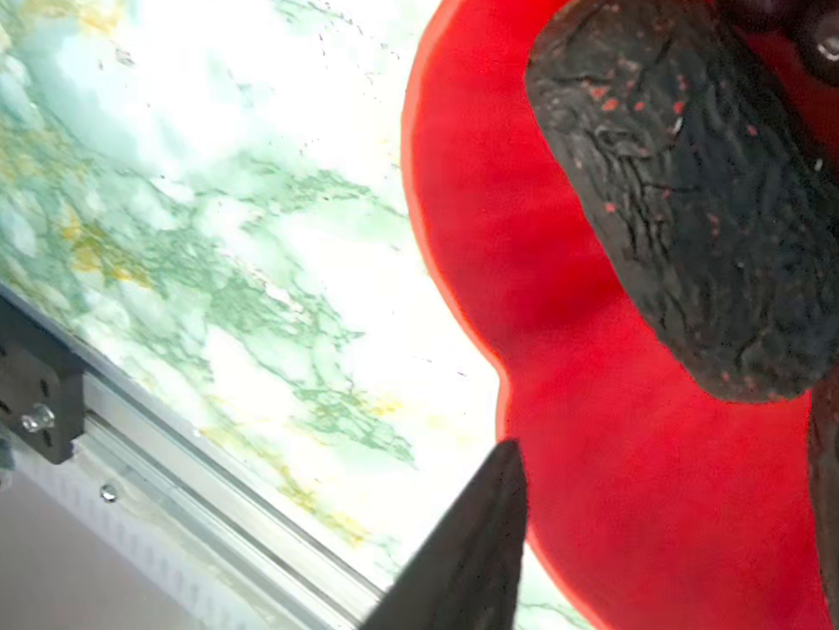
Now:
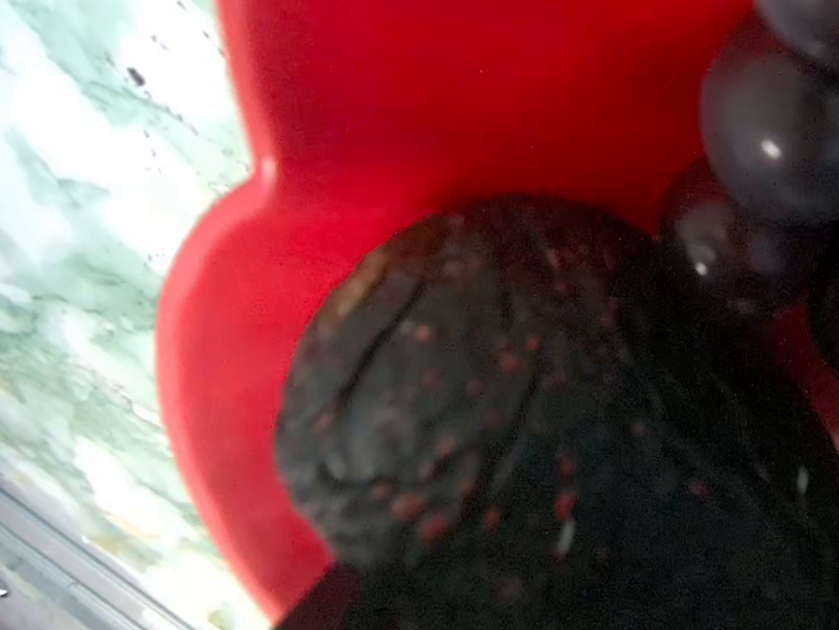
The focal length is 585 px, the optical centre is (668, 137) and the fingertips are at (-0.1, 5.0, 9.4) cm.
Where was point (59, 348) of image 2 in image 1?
[209, 240]
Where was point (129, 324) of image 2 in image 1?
[277, 208]
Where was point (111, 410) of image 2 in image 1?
[246, 294]
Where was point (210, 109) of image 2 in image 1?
[376, 12]
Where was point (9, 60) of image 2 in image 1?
out of view
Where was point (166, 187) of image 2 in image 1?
[330, 80]
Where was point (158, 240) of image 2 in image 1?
[316, 129]
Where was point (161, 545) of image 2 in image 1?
[268, 428]
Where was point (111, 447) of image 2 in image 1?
[239, 331]
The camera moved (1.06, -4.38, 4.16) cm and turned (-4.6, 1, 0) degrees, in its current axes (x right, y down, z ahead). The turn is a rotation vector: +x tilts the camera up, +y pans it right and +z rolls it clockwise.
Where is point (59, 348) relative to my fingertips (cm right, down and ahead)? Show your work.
Same point in image 1: (209, 240)
Lens distortion: small
With the camera's turn undone = (209, 240) rotated by (4.6, -1, 0) degrees = (197, 193)
Parallax in y = 193 - 348 = -155 px
Pixels from centre = 193 - 137 = 56 px
Depth = (focal length * move down - pixels from centre * move ahead) / parallax = (585 * (-4.38) - 56 * 4.16) / (-155) = (-2562.3 - 232.96) / (-155) = -2795.26 / (-155) = 18.0 cm
Right of the camera ≈ -18.9 cm
Down from the camera ≈ 6.1 cm
Offset = (right, down, depth) - fingertips = (-18.9, 6.1, 18.0) - (-0.1, 5.0, 9.4) = (-18.8, 1.1, 8.6) cm
Between the fingers? no
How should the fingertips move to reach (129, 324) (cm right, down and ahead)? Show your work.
Same point in image 1: (277, 208)
Lens distortion: small
With the camera's turn undone = (277, 208) rotated by (4.6, -1, 0) degrees = (265, 161)
Parallax in y = 161 - 324 = -163 px
Pixels from centre = 161 - 137 = 24 px
Depth = (focal length * move down - pixels from centre * move ahead) / parallax = (585 * (-4.38) - 24 * 4.16) / (-163) = (-2562.3 - 99.84) / (-163) = -2662.14 / (-163) = 16.3 cm
Right of the camera ≈ -15.2 cm
Down from the camera ≈ 4.9 cm
Offset = (right, down, depth) - fingertips = (-15.2, 4.9, 16.3) - (-0.1, 5.0, 9.4) = (-15.1, -0.1, 6.9) cm
Between the fingers? no
